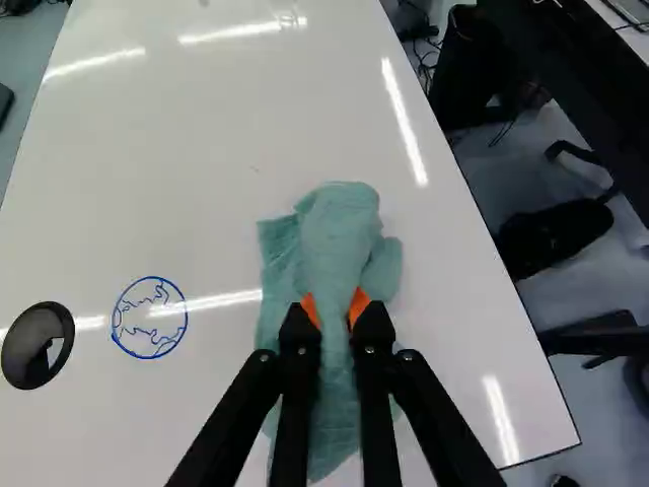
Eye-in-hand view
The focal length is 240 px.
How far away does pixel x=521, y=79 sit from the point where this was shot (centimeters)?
121.1 cm
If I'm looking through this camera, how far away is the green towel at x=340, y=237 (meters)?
0.184 m
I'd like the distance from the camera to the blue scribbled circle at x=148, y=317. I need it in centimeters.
25.2 cm
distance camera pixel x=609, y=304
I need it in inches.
39.4 in
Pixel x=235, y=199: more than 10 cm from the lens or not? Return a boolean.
true
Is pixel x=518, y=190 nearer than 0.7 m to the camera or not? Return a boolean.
false
